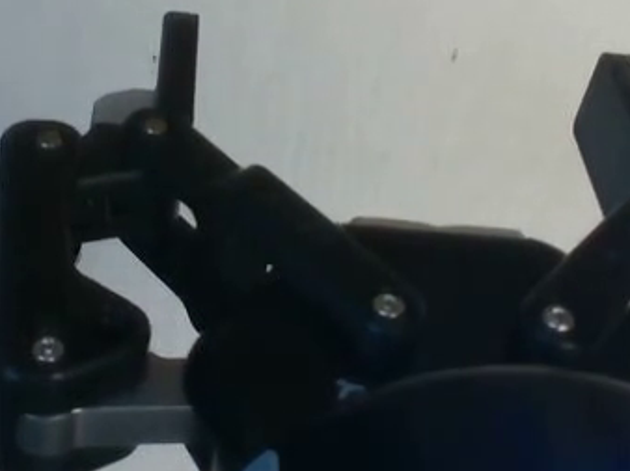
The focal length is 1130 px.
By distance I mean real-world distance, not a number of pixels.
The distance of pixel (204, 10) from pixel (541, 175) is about 154 mm.
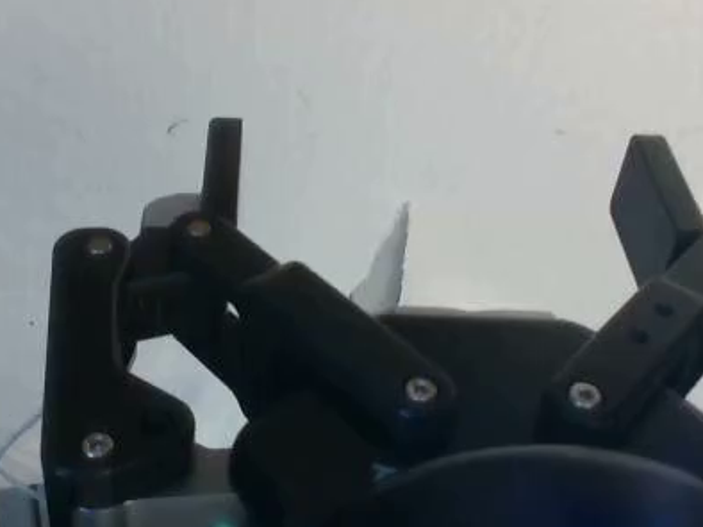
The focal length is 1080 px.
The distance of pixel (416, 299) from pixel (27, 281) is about 269 mm.
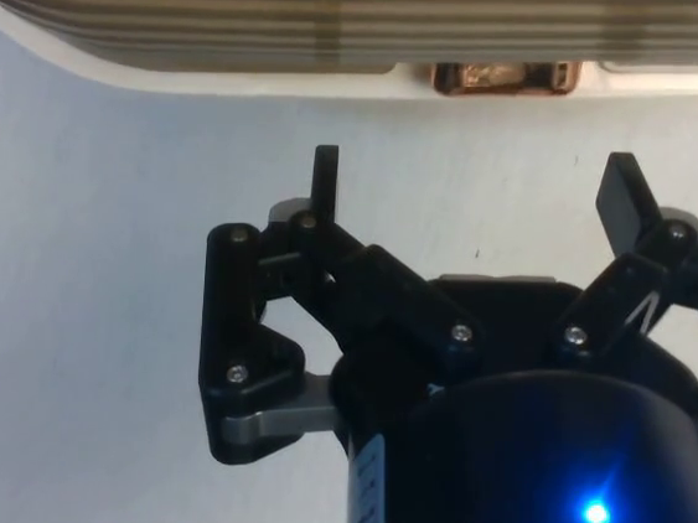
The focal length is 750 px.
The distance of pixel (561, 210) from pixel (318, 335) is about 157 mm.
